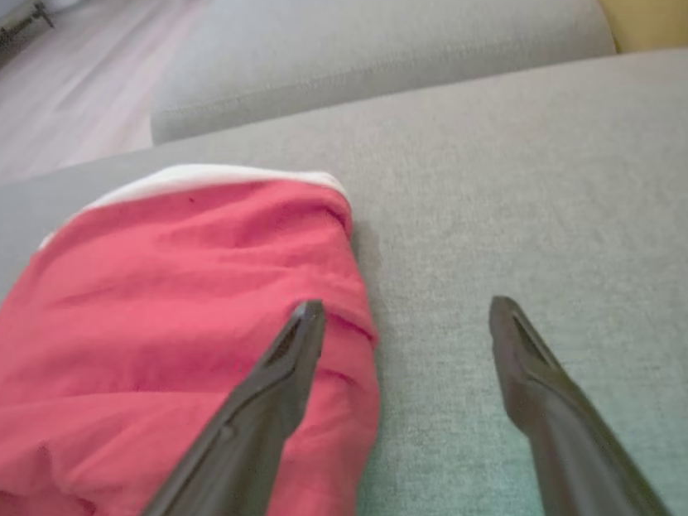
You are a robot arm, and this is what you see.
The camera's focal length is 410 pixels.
| camera depth of pixel (69,35) | 232.3 cm |
| camera depth of pixel (258,134) | 32.3 cm |
| camera depth of pixel (274,3) | 54.6 cm |
| camera depth of pixel (412,506) | 12.5 cm |
